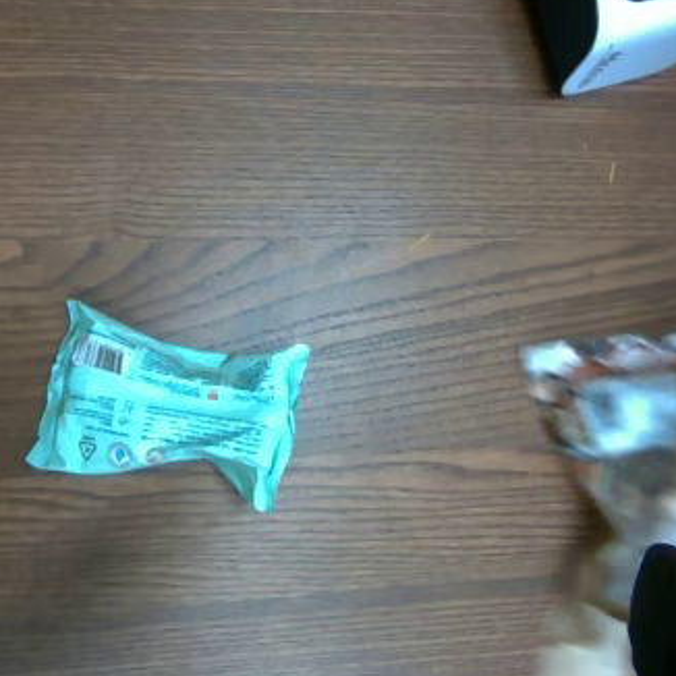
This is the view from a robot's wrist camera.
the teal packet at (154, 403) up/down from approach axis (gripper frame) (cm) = 9.7 down
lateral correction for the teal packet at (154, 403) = left
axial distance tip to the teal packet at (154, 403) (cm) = 21.0
